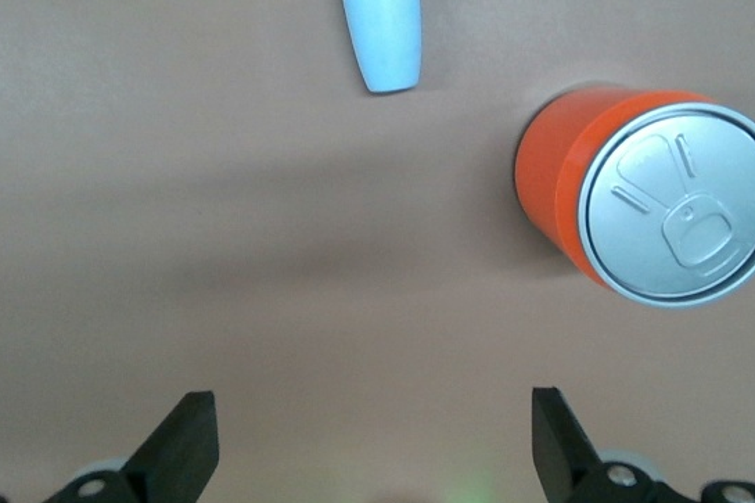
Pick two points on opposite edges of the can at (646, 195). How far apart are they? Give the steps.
True size ≈ 16.4 cm
Endpoints: (602, 285), (698, 94)
Apparent size = √((698 − 602)² + (285 − 94)²) = 214 px
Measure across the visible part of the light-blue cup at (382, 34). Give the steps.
True size ≈ 6.9 cm
Endpoints: (351, 38), (420, 30)
Apparent size = √((420 − 351)² + (38 − 30)²) = 69 px
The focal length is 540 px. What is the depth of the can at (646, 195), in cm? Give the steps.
Distance from the camera = focal length × true size / apparent size = 540 × 16.4 / 214 = 41.4 cm
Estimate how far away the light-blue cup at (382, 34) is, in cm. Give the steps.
Distance from the camera = focal length × true size / apparent size = 540 × 6.9 / 69 = 54.0 cm
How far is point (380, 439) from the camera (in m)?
0.689
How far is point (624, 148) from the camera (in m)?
0.404
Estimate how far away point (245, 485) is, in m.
0.702
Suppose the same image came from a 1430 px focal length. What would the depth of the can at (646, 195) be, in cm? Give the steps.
Distance from the camera = focal length × true size / apparent size = 1430 × 16.4 / 214 = 109.6 cm
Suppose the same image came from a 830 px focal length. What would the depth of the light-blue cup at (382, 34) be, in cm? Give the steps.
Distance from the camera = focal length × true size / apparent size = 830 × 6.9 / 69 = 83.0 cm
